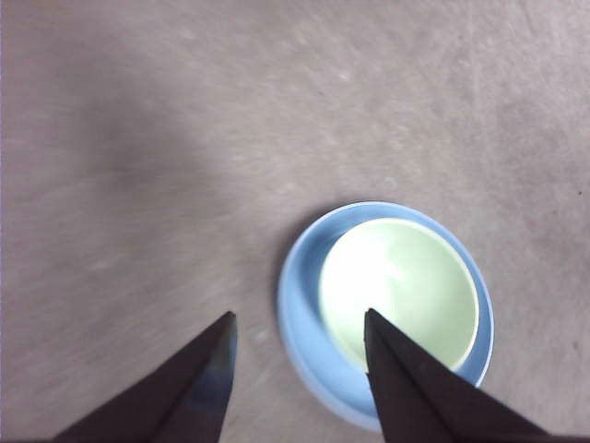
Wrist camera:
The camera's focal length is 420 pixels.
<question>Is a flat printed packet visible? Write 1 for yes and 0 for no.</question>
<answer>0</answer>
